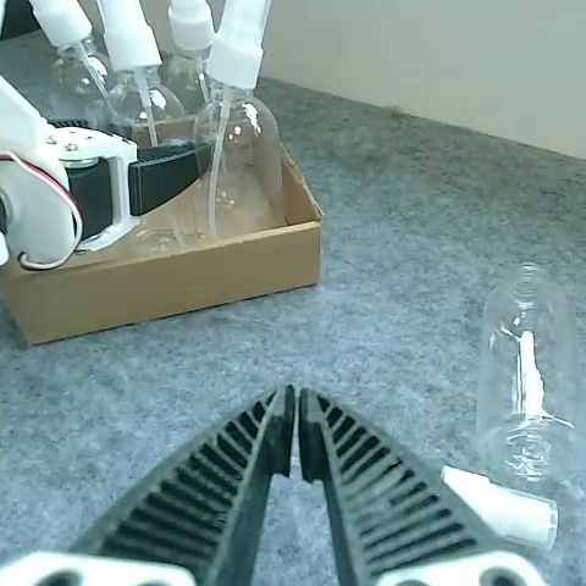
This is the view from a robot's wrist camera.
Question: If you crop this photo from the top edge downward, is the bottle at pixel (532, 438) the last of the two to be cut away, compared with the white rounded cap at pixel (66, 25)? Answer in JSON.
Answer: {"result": "yes"}

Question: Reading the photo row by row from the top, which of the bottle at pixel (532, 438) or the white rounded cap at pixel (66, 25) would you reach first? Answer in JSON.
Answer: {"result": "the white rounded cap"}

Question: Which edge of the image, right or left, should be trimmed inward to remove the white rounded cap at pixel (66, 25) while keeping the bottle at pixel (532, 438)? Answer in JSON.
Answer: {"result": "left"}

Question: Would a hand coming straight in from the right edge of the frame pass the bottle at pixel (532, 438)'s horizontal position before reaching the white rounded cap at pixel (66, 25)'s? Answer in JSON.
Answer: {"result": "yes"}

